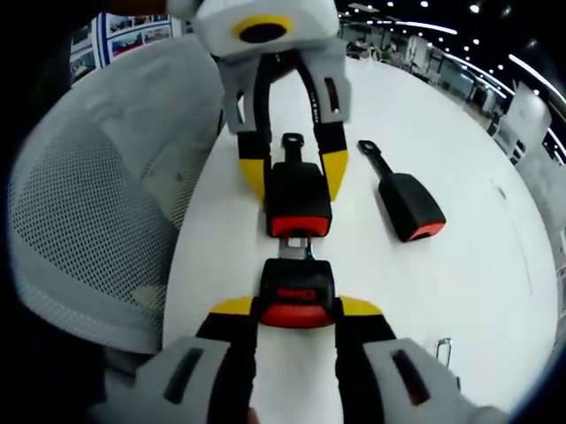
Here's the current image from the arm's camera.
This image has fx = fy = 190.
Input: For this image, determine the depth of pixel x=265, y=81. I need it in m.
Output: 0.120 metres
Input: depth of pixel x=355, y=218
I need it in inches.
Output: 6.6 inches
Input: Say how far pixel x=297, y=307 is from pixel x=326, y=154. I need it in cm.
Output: 10.9 centimetres
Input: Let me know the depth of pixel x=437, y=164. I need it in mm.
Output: 230 millimetres
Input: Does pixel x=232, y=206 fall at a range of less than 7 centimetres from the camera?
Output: no
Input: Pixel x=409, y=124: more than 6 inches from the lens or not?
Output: yes
